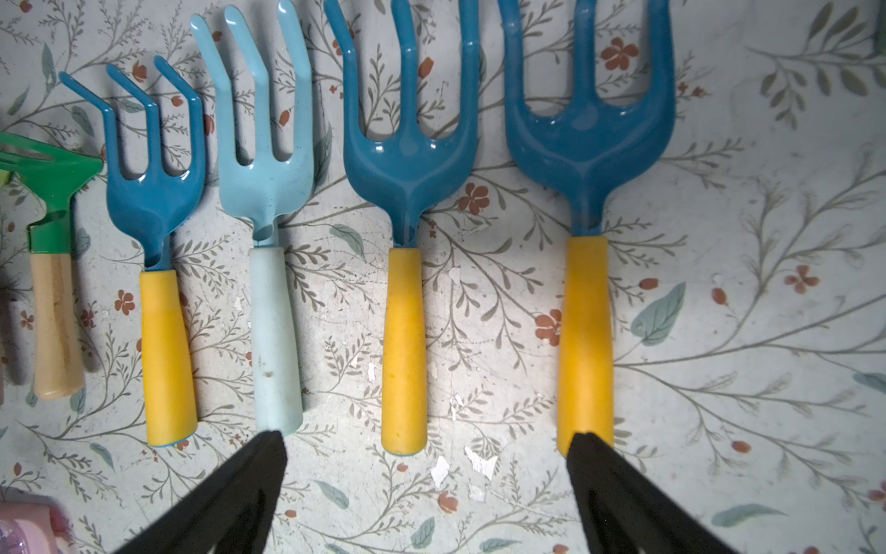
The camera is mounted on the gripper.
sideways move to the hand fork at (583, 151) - 0.071 m to the right
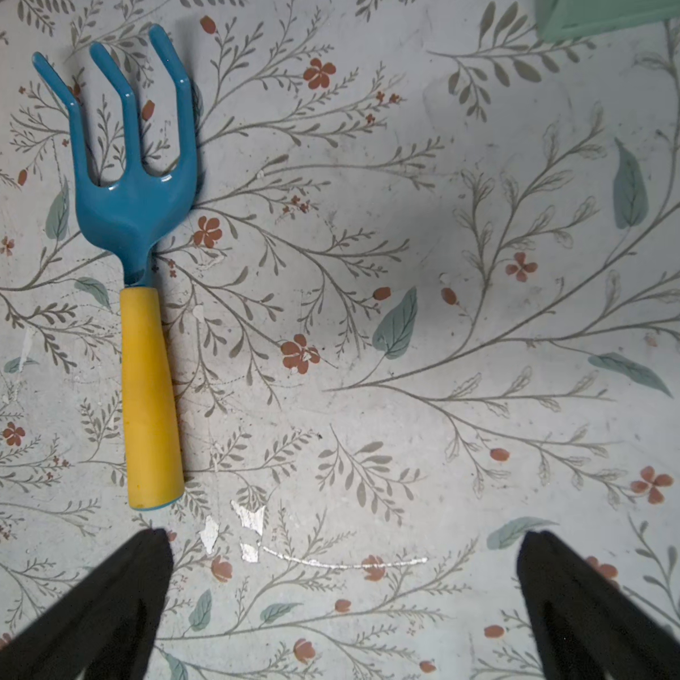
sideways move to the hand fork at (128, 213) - 0.118 m to the left
